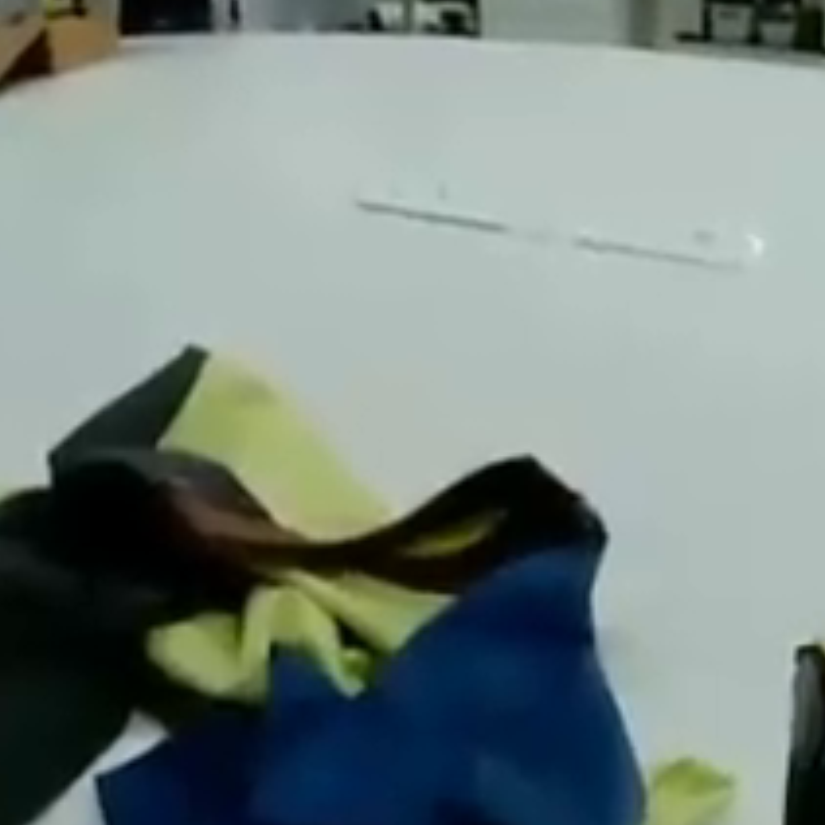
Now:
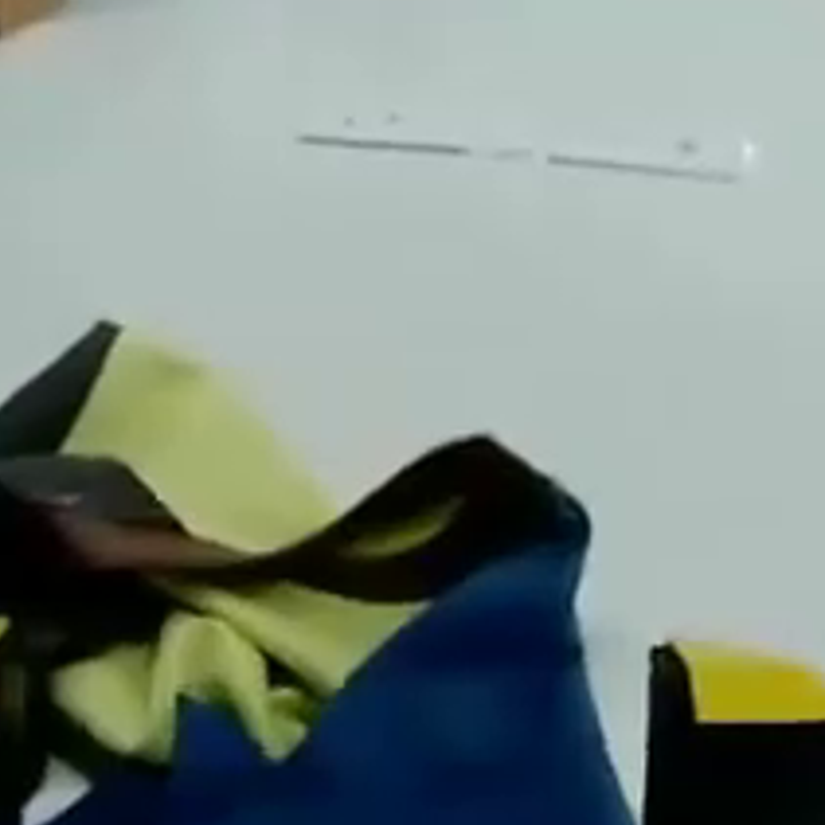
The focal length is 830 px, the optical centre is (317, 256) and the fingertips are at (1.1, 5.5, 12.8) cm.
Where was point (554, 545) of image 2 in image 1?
[574, 547]
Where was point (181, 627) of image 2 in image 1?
[266, 596]
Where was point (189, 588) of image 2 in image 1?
[272, 566]
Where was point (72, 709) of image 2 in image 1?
[163, 661]
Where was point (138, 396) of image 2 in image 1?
[224, 410]
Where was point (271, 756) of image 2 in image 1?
[347, 694]
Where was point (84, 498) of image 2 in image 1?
[192, 483]
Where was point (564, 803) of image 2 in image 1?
[585, 747]
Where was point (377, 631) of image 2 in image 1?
[427, 608]
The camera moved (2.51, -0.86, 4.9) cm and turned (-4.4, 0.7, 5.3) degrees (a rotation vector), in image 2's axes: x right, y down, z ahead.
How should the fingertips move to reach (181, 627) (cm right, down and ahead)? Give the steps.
Match in image 1: (266, 596)
Lens distortion: too large to triangulate
Depth ≈ 20.0 cm
Right of the camera ≈ -3.6 cm
Down from the camera ≈ 9.7 cm
Offset = (right, down, depth) - fingertips = (-3.6, 9.7, 20.0) - (1.1, 5.5, 12.8) = (-4.7, 4.2, 7.2) cm
Between the fingers? no
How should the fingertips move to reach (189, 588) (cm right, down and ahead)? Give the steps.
Match in image 1: (272, 566)
Lens distortion: too large to triangulate
Depth ≈ 20.9 cm
Right of the camera ≈ -3.4 cm
Down from the camera ≈ 8.9 cm
Offset = (right, down, depth) - fingertips = (-3.4, 8.9, 20.9) - (1.1, 5.5, 12.8) = (-4.5, 3.4, 8.1) cm
Between the fingers? no
